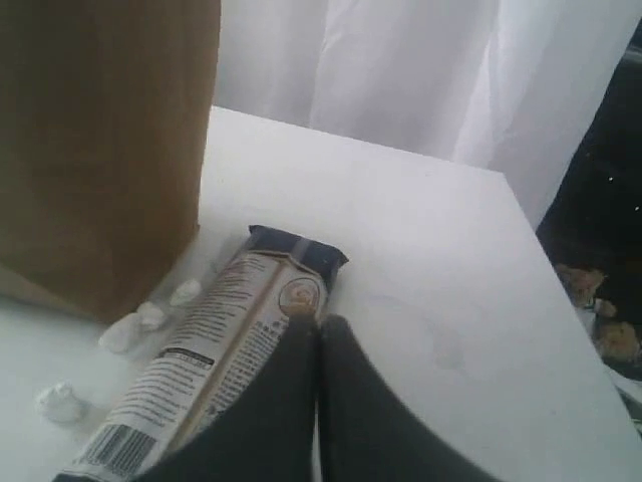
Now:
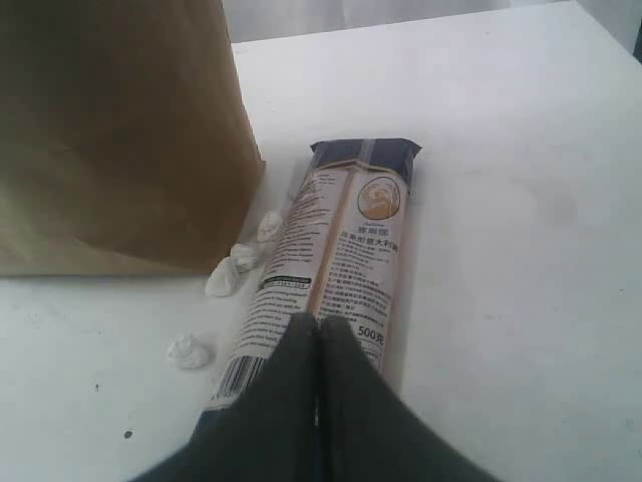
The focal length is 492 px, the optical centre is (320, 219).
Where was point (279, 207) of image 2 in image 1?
[201, 275]
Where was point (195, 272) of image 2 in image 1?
[94, 318]
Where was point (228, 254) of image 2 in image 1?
[135, 310]
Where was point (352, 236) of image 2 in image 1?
[265, 328]
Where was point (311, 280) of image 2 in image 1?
[214, 362]
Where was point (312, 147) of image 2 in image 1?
[250, 227]
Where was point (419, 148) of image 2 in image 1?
[347, 260]
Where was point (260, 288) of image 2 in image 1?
[159, 356]
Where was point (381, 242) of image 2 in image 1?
hidden
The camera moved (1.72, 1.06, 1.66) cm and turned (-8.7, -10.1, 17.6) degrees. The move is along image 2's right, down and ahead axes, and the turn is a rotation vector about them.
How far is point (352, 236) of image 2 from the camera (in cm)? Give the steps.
Same point in image 1: (265, 328)
Lens distortion: small
Without the rotation = (265, 328) rotated by (8.7, 10.1, -17.6) degrees = (375, 251)
Disparity in x = 375 - 352 = 23 px
Pixels from centre = 375 - 320 = 55 px
Depth = (focal length * move right - pixels from centre * move ahead) / disparity = (492 * 1.72 - 55 * 1.66) / 23 = (846.24 - 91.3) / 23 = 754.94 / 23 = 32.8 cm
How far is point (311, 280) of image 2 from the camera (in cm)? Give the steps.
Same point in image 1: (214, 362)
Lens distortion: small
Without the rotation = (214, 362) rotated by (8.7, 10.1, -17.6) degrees = (338, 294)
Disparity in x = 338 - 311 = 27 px
Pixels from centre = 338 - 320 = 18 px
Depth = (focal length * move right - pixels from centre * move ahead) / disparity = (492 * 1.72 - 18 * 1.66) / 27 = (846.24 - 29.88) / 27 = 816.36 / 27 = 30.2 cm
